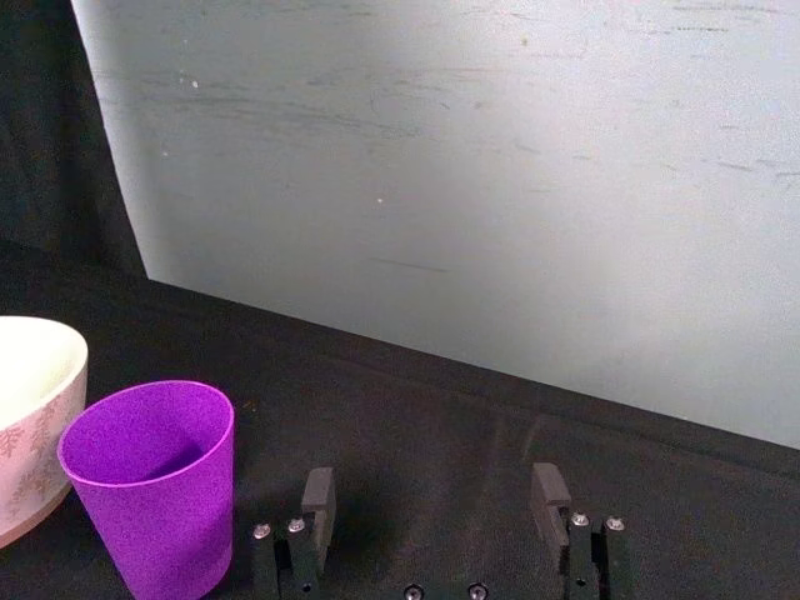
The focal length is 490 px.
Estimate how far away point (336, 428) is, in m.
0.334
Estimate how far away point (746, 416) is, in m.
0.626
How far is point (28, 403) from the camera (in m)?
0.291
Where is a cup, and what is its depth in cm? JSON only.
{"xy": [43, 353], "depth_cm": 28.3}
